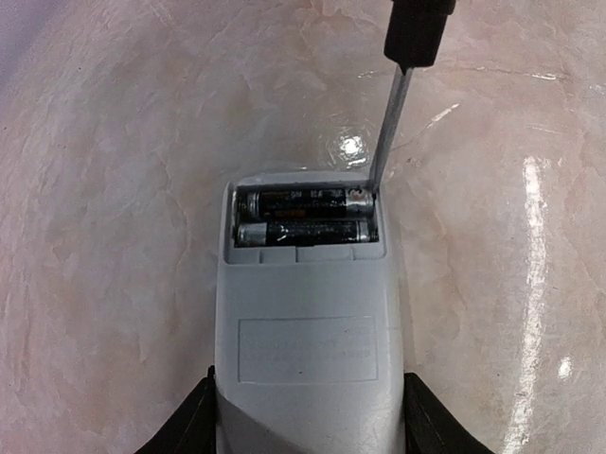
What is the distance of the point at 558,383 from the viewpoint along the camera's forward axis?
0.08 meters

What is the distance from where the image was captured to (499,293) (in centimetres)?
9.7

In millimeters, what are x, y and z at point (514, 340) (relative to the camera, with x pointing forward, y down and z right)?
(91, 37, 70)

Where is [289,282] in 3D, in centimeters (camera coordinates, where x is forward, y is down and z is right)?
(9.7, 1.6, -0.4)

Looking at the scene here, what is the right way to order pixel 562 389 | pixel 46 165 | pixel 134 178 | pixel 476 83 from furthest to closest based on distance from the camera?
pixel 46 165 → pixel 134 178 → pixel 476 83 → pixel 562 389

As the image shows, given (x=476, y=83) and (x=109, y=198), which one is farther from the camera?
(x=109, y=198)

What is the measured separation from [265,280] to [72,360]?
0.437 ft

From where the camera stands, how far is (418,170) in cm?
11.8

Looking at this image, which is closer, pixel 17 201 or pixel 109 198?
pixel 109 198

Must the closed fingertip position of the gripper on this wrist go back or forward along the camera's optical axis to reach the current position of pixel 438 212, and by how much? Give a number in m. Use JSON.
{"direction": "forward", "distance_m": 0.017}

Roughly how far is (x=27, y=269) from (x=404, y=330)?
0.765ft

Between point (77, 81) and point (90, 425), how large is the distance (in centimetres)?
26.4

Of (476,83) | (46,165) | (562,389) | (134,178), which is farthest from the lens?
(46,165)

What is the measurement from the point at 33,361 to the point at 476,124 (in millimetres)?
271

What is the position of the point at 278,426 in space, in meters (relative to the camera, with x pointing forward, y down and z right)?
(0.080, 0.054, -0.007)

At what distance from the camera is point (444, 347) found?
3.86 inches

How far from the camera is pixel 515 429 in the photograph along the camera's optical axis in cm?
8.1

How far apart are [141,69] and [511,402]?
267mm

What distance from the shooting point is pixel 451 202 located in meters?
0.11

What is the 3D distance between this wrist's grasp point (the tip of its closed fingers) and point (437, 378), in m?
0.04

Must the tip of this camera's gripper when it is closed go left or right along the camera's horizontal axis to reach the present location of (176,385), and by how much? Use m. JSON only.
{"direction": "left", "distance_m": 0.053}

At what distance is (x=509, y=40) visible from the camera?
0.12 meters

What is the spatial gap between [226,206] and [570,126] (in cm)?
14.1

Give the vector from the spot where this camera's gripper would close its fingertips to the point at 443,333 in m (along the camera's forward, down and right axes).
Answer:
(0.005, -0.016, 0.044)

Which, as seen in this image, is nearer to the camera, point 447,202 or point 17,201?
point 447,202

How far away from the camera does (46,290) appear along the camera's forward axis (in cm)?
16.1

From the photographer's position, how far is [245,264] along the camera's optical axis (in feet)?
0.33
